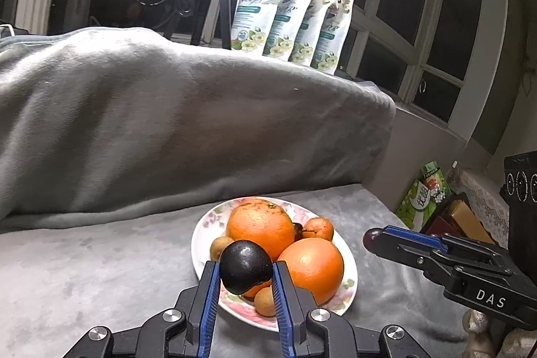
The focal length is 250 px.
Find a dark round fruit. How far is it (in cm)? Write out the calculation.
Pixel: (245, 267)
Opposite edges: (232, 242), (254, 286)
Span in the image = √((254 - 232)² + (286 - 242)²) = 49 px
Physical span ≈ 2.4 cm
Depth = focal length · physical span / span in the image = 250 · 2.4 / 49 = 12.2 cm
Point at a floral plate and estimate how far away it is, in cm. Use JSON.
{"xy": [203, 226], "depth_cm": 25.9}
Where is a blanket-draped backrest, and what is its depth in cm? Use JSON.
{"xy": [154, 109], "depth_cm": 22.5}
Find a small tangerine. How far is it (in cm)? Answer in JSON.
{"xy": [318, 229], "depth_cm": 26.8}
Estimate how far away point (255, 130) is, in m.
0.304
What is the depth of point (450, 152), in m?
0.724
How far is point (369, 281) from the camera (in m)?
0.275
